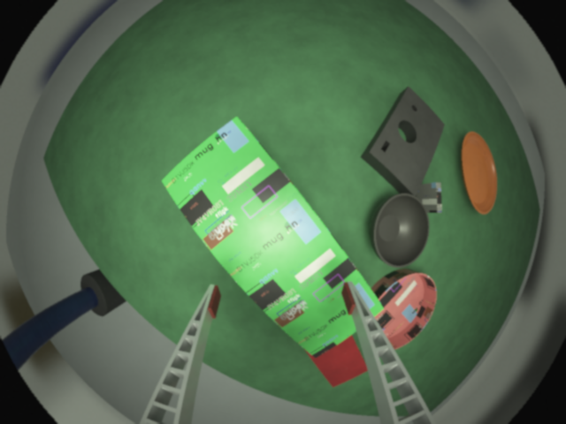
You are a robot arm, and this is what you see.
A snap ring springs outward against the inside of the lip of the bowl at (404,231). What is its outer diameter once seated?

About 0.092 meters

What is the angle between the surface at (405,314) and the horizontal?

About 0 degrees

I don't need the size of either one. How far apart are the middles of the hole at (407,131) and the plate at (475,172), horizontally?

About 0.238 meters

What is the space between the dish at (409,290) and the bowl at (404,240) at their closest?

About 0.019 meters

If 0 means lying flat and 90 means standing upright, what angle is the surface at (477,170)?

About 0 degrees

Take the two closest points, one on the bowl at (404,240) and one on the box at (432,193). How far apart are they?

About 0.007 meters

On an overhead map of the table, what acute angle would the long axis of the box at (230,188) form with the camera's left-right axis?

About 52 degrees

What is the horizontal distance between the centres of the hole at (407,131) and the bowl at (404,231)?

About 0.144 meters

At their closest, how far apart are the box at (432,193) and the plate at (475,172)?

About 0.117 meters

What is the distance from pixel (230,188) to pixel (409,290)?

About 0.313 meters

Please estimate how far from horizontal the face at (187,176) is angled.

About 0 degrees

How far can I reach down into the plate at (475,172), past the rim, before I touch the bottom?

About 0.017 meters

